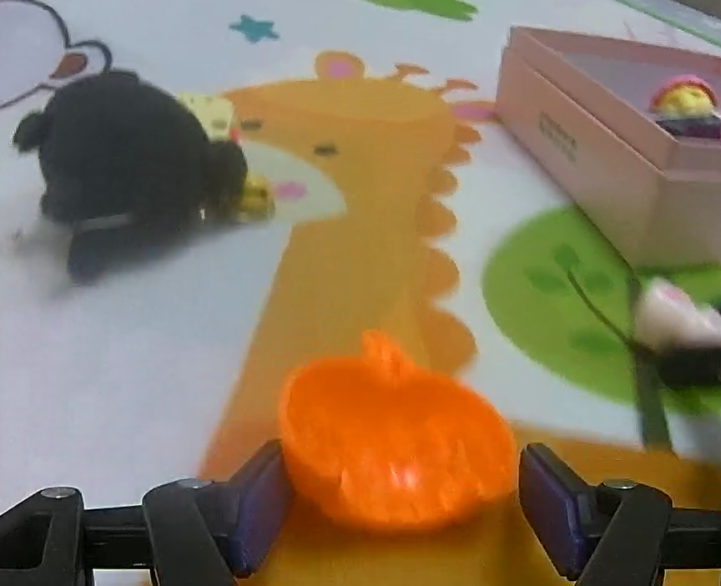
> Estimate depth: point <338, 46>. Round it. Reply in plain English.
20 inches.
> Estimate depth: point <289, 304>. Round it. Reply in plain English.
9 inches.
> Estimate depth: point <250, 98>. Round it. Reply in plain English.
16 inches.
